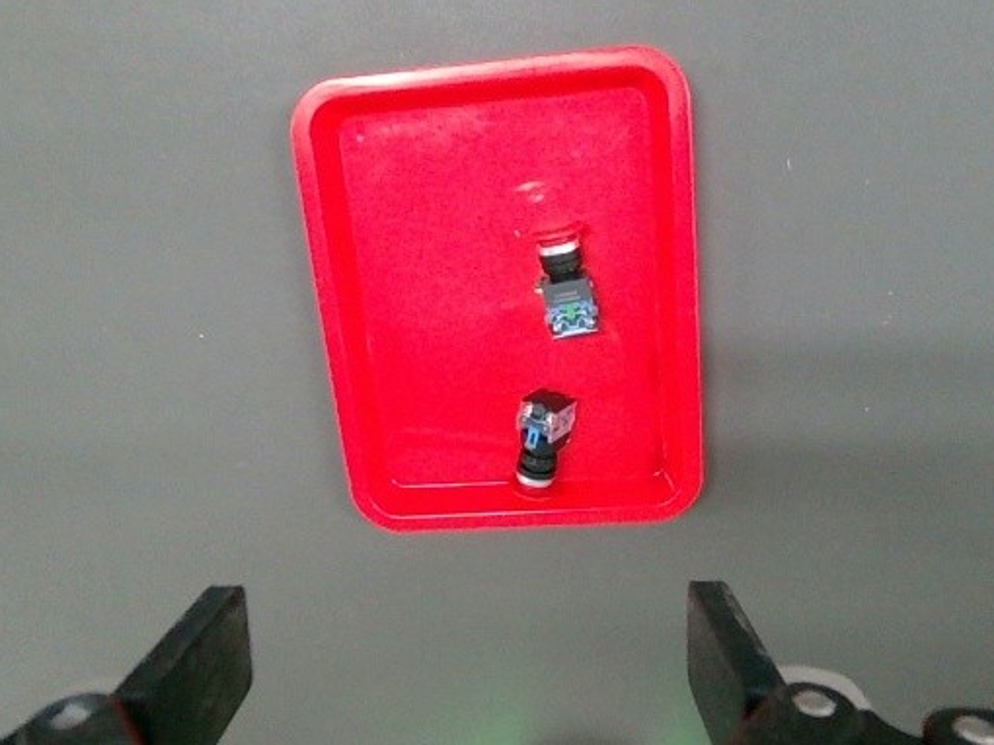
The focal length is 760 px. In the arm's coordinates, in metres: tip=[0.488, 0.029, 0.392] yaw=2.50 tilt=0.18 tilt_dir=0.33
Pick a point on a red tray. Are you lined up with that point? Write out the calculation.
Red tray: pixel (441, 172)
Where the gripper would land: (558, 308)
Error right in the image ≈ -0.083 m
Error up in the image ≈ 0.094 m
Image right, in the arm's axes = (cos(yaw), sin(yaw)) = (cos(2.50), sin(2.50)) = (-0.801, 0.598)
Image up, in the arm's axes = (-sin(yaw), cos(yaw)) = (-0.598, -0.801)
Move = error right * image right + error up * image up = -0.083 * (-0.801, 0.598) + 0.094 * (-0.598, -0.801) = (0.010, -0.125) m
Target = tip + move = (0.488, 0.029) + (0.010, -0.125) = (0.498, -0.096) m
Length of the move = sqrt(0.010^2 + (-0.125)^2) = 0.125 m
Lined up (within 0.02 m)? 0.125 >= 0.02, so no
